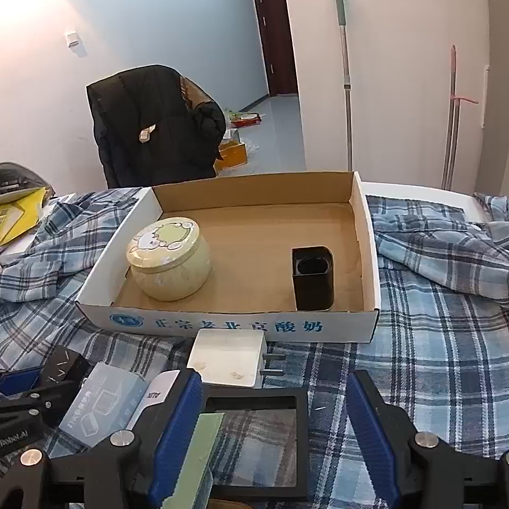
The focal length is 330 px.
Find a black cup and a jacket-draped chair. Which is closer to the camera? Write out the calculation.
Black cup: at (313, 278), depth ≈ 22.6 cm
Jacket-draped chair: at (156, 124), depth ≈ 125.7 cm
Depths: 22.6 < 125.7
Closer to the camera: black cup
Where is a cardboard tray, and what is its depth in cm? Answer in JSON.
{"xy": [230, 323], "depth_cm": 22.1}
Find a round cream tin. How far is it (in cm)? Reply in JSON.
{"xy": [169, 259], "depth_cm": 24.8}
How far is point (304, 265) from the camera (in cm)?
23.9
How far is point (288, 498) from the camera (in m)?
0.146
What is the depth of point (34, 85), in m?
1.145
